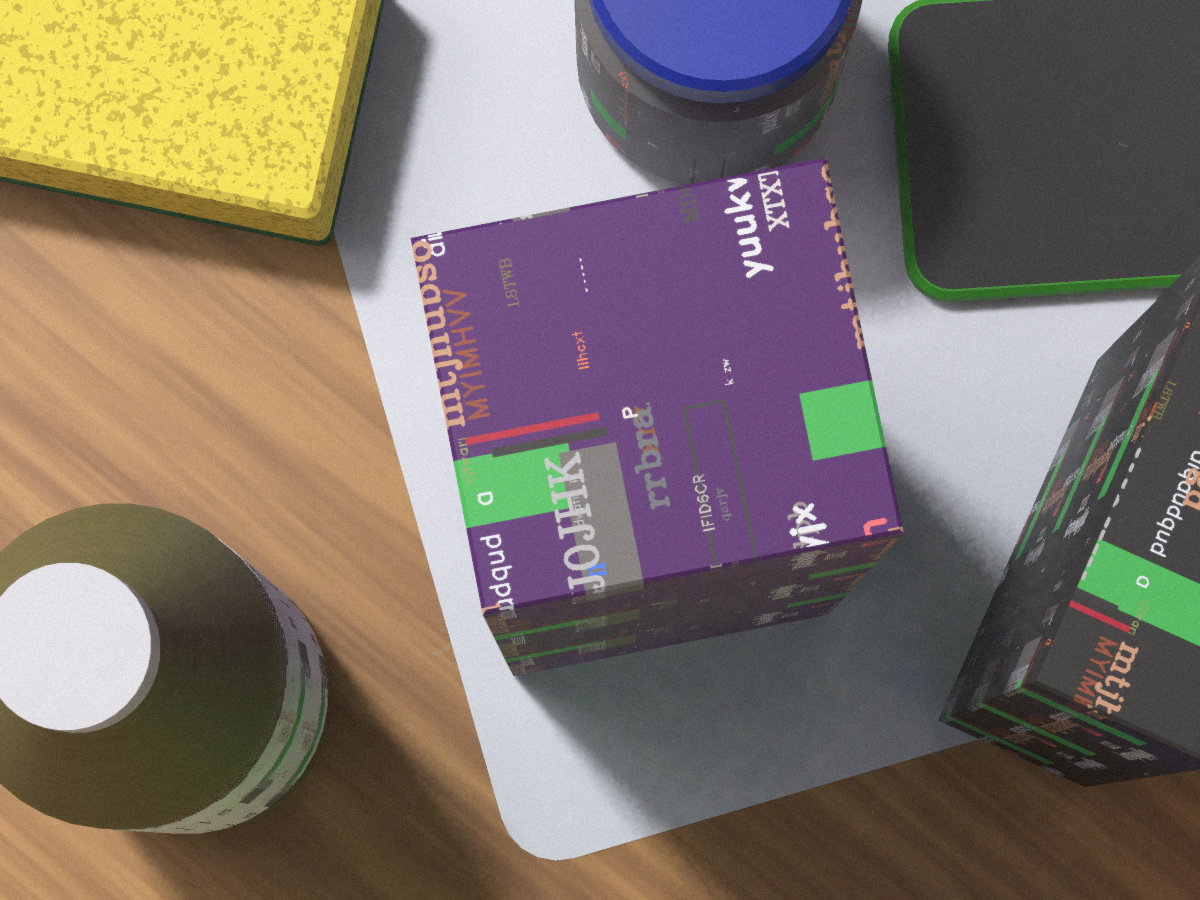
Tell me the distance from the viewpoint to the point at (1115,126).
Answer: 79.5 cm
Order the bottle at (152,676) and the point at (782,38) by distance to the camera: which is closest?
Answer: The bottle at (152,676)
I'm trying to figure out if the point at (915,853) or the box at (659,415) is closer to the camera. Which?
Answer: The box at (659,415)
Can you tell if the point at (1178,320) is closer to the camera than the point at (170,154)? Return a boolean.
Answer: True
